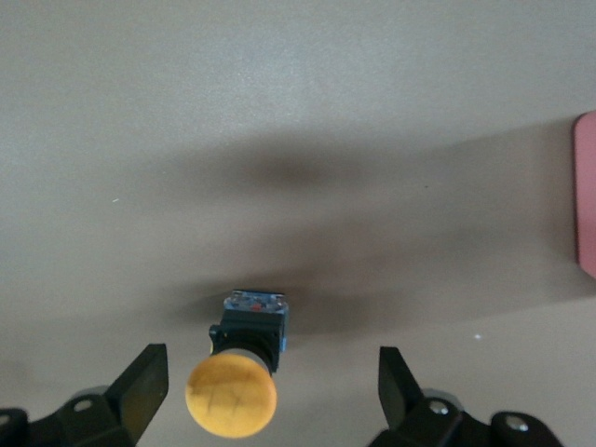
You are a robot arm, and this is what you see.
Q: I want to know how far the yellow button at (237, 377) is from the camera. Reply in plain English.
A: The yellow button at (237, 377) sits about 14.7 centimetres away.
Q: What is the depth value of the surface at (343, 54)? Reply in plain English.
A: About 18.6 centimetres.
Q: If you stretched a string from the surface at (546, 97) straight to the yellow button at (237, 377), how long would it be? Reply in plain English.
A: 21.1 centimetres
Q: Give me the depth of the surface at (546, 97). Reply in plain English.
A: Roughly 19.3 centimetres.
